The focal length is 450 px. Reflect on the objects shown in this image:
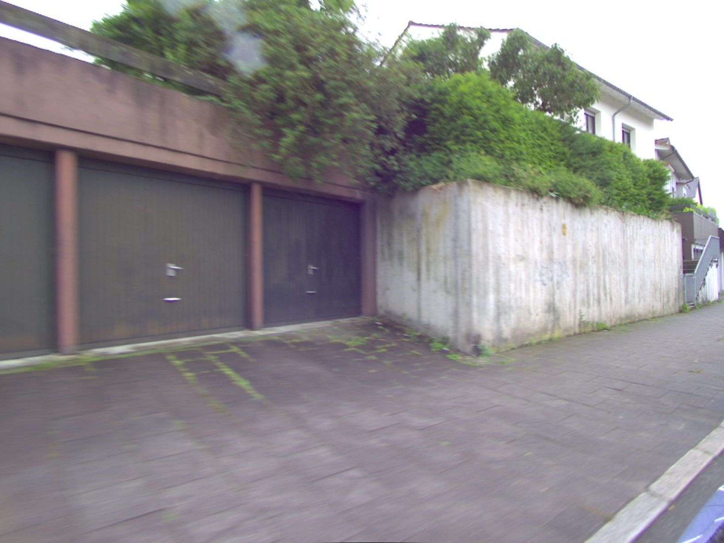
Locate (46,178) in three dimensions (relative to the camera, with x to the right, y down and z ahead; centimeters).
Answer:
(-361, -103, 523)

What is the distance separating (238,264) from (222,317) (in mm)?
835

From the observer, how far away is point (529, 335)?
7.82 meters

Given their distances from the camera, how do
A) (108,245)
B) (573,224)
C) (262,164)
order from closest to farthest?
(108,245), (262,164), (573,224)

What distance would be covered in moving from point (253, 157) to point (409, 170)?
9.15 ft

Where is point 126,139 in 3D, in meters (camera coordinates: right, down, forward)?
(-2.89, -1.57, 5.58)

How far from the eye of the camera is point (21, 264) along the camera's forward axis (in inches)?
198

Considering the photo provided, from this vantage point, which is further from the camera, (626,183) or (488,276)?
(626,183)

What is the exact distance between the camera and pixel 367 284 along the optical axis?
9.06 meters

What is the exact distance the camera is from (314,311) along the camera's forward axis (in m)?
8.17

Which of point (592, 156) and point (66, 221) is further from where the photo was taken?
point (592, 156)

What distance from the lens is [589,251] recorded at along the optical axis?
943 centimetres

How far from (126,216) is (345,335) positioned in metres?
3.47

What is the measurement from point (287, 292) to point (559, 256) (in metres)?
5.20

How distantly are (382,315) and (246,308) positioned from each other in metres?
2.95

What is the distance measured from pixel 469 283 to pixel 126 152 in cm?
502

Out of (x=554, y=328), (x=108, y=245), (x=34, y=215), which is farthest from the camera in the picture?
(x=554, y=328)

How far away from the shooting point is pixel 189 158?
6.20 meters

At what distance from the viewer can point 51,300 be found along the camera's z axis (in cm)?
522

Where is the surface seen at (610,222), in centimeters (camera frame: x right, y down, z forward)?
(569, -108, 1015)

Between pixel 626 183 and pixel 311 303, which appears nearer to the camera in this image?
pixel 311 303

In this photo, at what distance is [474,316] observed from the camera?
6.88 metres

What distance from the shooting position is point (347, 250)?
351 inches
